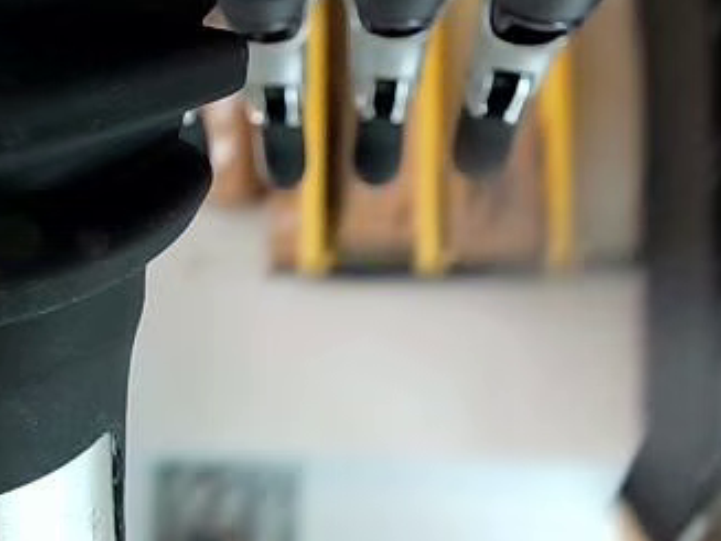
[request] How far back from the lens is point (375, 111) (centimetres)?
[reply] The camera is 16.4 cm from point (375, 111).
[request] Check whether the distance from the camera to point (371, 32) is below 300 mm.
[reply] Yes
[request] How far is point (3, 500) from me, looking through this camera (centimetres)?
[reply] 7.5 cm from the camera.
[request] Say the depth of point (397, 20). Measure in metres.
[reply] The depth is 0.130 m.
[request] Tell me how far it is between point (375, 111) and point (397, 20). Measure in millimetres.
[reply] Approximately 35 mm.
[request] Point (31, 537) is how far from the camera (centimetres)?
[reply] I'd estimate 7.9 cm.
